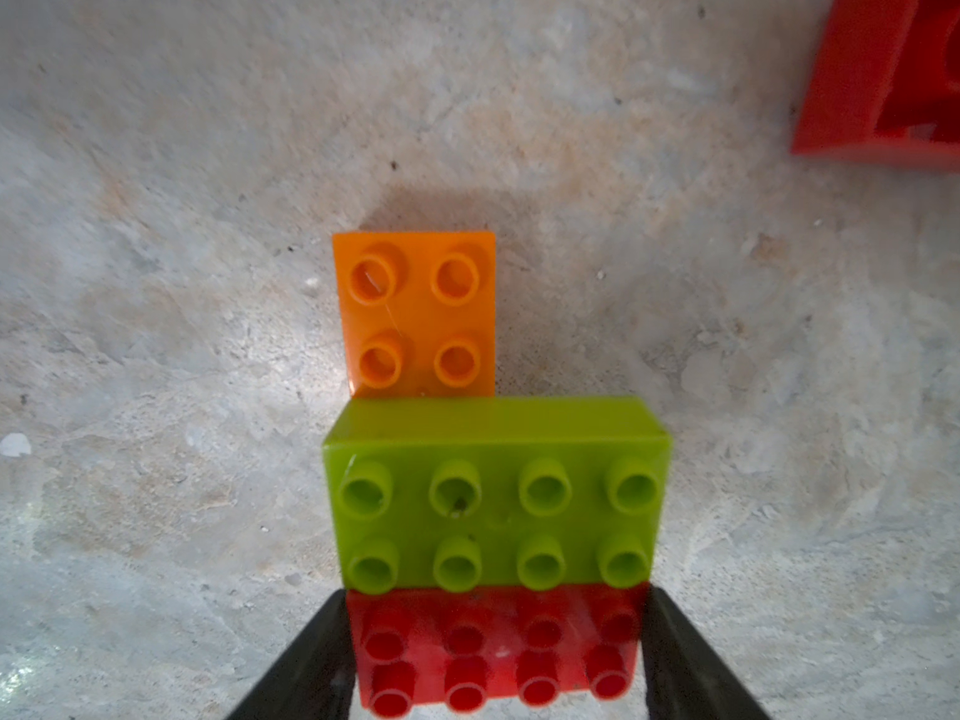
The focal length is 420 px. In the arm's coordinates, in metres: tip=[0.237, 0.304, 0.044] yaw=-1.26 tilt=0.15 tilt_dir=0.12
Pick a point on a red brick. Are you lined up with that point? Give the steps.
Red brick: at (494, 665)
Going straight down, the gripper lands at: (493, 606)
Gap right in the picture ≈ 0.000 m
Gap up in the picture ≈ -0.006 m
Picture right, in the arm's axes = (cos(yaw), sin(yaw)) = (cos(-1.26), sin(-1.26)) = (0.306, -0.952)
Picture up, in the arm's axes = (-sin(yaw), cos(yaw)) = (0.952, 0.306)
Move = gap right · picture right + gap up · picture up = 0.000 · (0.306, -0.952) + (-0.006) · (0.952, 0.306) = (-0.006, -0.002) m
New position = tip + move = (0.237, 0.304) + (-0.006, -0.002) = (0.231, 0.302) m
Distance to move = √((-0.006)² + (-0.002)²) = 0.006 m
Lined up (within 0.02 m)? 0.006 < 0.02, so yes
